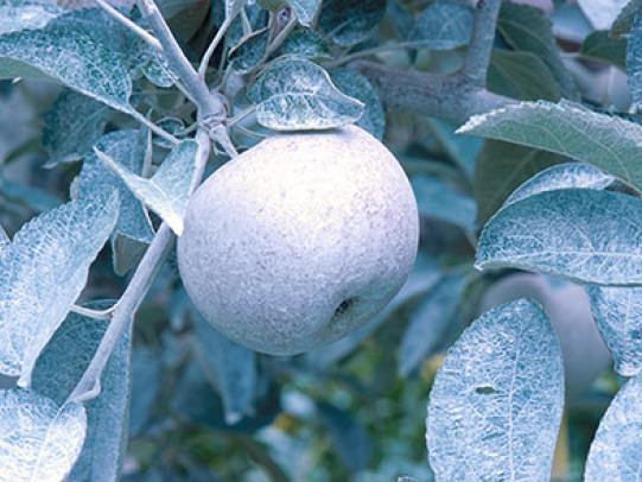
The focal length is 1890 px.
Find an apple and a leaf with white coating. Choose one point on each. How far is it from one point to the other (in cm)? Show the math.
Apple: at (300, 240), depth: about 58.1 cm
Leaf with white coating: at (300, 97), depth: about 61.9 cm
Offset across the image: about 4.7 cm
Depth offset = 61.9 - 58.1 = 3.8 cm
Straight-line distance = sqrt(offset across the image^2 + depth offset^2) = sqrt(4.7^2 + 3.8^2) = 6.0 cm
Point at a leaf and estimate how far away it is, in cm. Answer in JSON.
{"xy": [109, 181], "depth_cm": 65.0}
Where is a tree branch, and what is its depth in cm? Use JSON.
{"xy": [430, 93], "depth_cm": 76.6}
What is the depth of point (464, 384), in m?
0.584
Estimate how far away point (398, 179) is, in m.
0.613
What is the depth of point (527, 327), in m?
0.591
